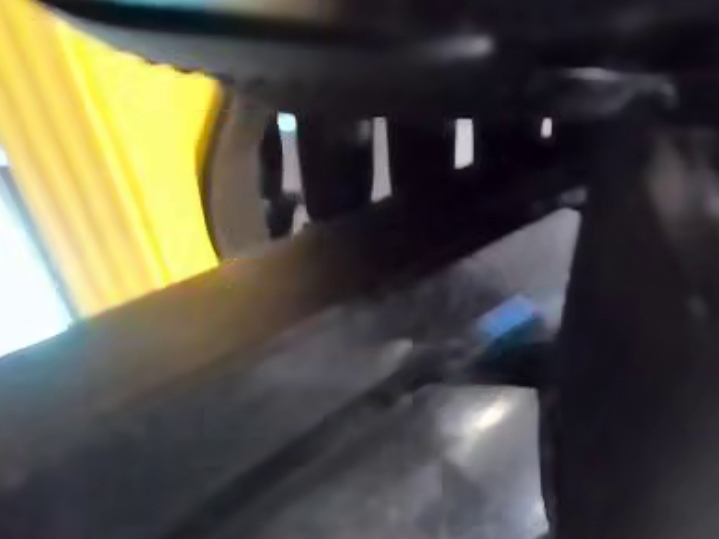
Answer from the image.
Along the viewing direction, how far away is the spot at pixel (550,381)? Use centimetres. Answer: The spot at pixel (550,381) sits about 7 cm away.
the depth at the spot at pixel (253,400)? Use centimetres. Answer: Approximately 7 cm.
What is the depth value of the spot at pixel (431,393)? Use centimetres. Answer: 8 cm or so.
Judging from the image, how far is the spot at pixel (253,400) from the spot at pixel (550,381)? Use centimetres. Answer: It comes to 4 cm.
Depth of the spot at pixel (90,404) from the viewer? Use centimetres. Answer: It's 7 cm away.
